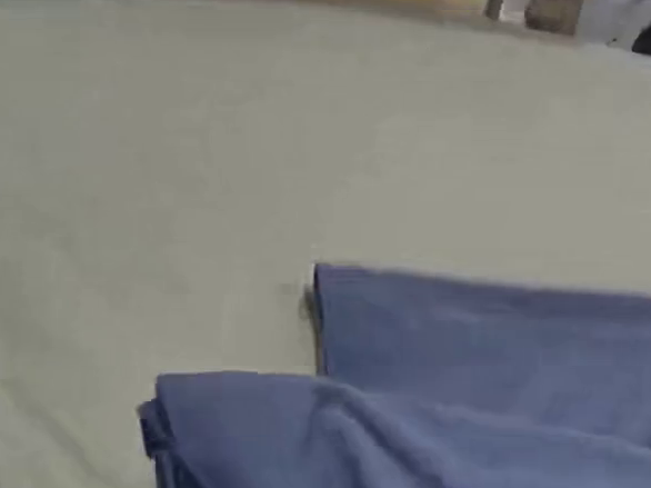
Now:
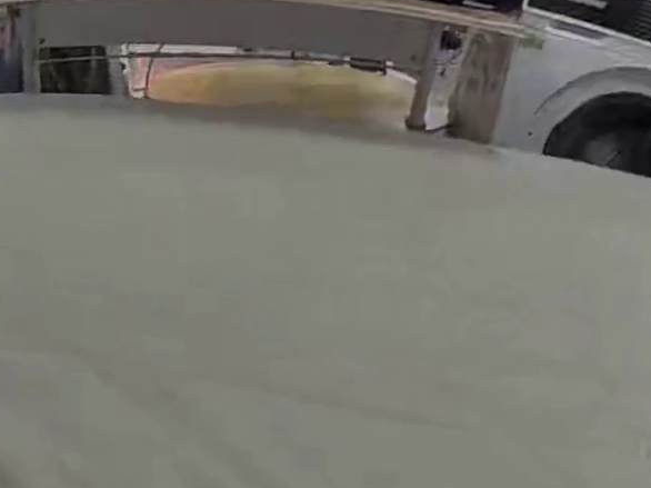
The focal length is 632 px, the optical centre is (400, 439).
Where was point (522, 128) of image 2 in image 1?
[607, 32]
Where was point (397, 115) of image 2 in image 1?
[470, 11]
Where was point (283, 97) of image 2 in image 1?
out of view
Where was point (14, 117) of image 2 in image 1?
[44, 5]
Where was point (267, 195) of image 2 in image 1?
[318, 69]
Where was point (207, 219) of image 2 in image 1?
[243, 92]
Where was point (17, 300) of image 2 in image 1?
[3, 184]
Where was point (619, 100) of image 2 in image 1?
out of view
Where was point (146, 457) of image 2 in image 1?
[128, 371]
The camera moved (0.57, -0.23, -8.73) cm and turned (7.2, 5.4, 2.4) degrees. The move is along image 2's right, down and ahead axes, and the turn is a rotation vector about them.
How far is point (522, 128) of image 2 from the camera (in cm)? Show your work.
Same point in image 1: (607, 32)
Lens distortion: too large to triangulate
Depth ≈ 113.2 cm
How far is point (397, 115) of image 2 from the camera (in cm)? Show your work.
Same point in image 1: (470, 11)
Lens distortion: too large to triangulate
Depth ≈ 128.6 cm
